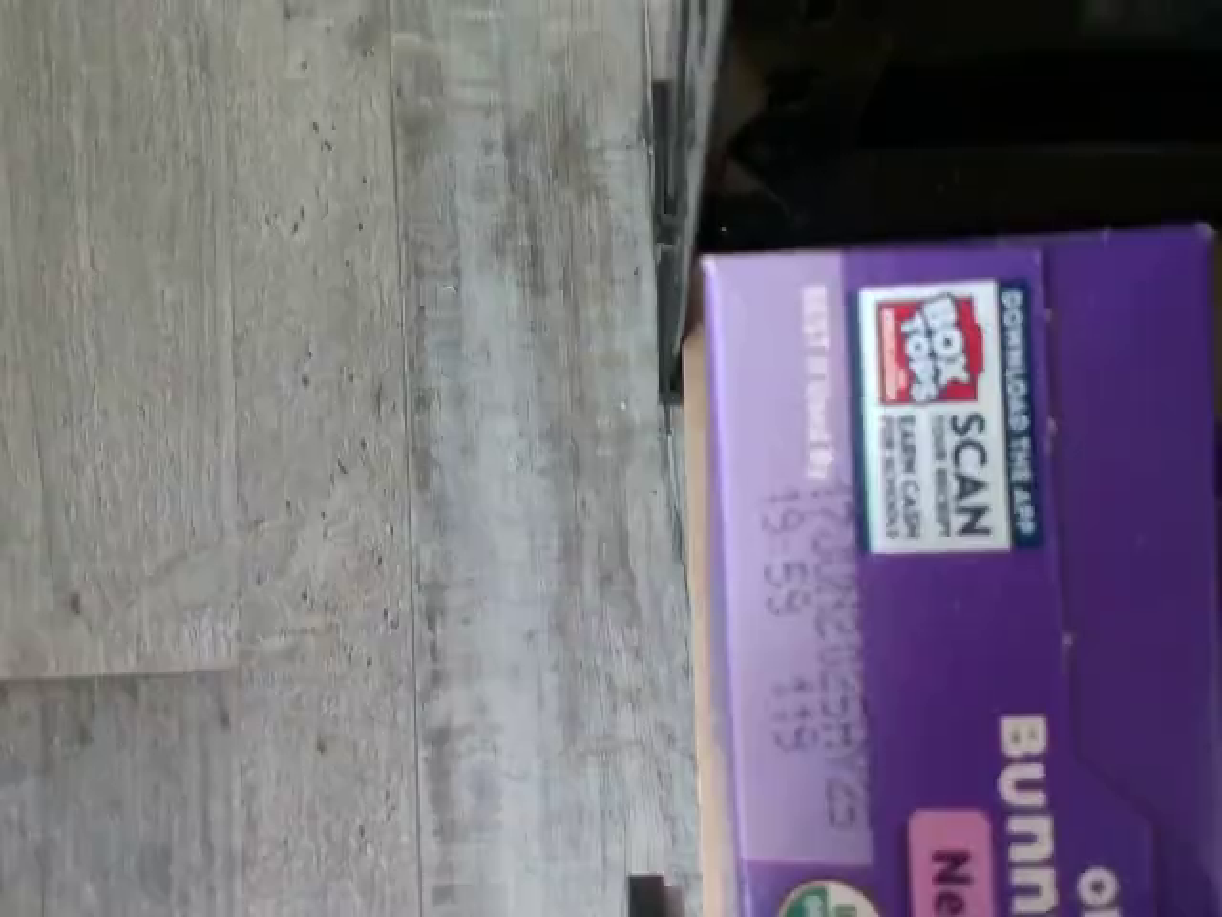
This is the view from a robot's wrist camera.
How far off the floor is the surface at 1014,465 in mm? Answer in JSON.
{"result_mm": 276}
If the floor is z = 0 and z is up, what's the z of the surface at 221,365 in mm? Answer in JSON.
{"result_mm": 0}
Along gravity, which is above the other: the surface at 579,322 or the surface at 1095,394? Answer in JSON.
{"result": "surface at 1095,394"}
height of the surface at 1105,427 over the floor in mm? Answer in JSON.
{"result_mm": 276}
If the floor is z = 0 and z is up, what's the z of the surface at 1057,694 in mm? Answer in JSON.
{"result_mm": 275}
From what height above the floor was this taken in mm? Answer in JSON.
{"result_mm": 381}
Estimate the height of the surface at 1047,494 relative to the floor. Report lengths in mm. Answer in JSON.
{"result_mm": 276}
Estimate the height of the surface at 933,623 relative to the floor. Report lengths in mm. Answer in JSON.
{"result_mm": 274}
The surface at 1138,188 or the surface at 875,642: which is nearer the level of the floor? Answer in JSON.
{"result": "surface at 1138,188"}
